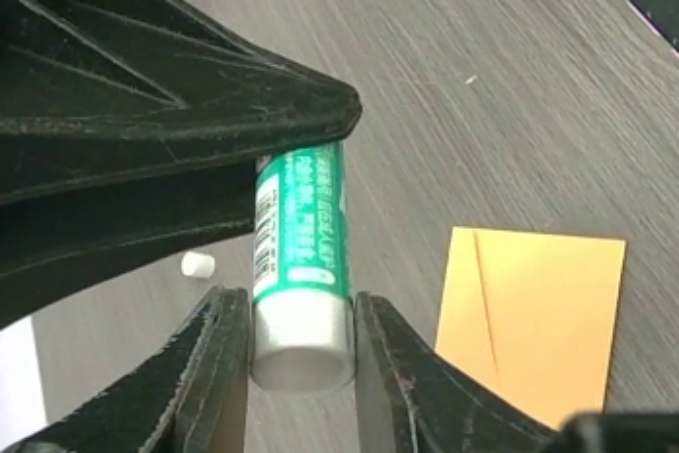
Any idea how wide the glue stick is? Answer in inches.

0.7

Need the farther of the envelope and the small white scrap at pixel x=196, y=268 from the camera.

small white scrap

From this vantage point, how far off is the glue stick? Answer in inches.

5.2

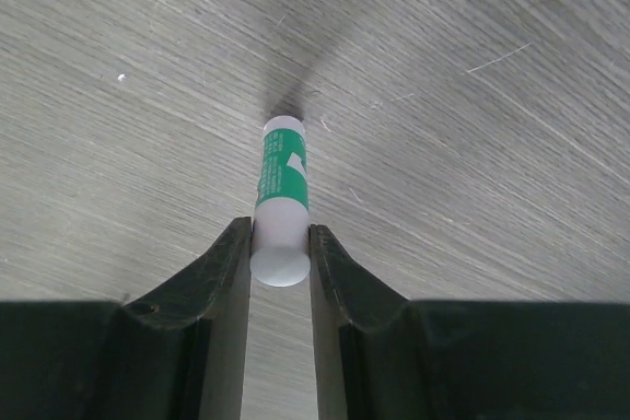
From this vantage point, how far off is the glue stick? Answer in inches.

5.2

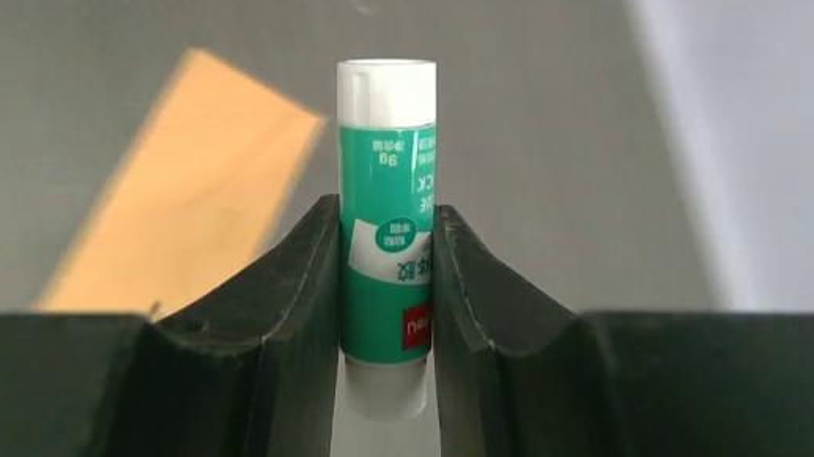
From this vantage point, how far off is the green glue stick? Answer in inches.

4.4

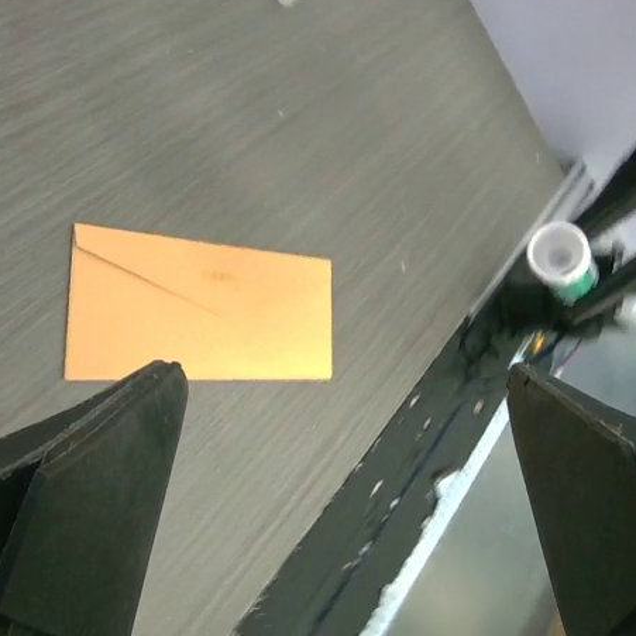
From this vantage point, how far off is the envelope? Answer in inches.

17.8

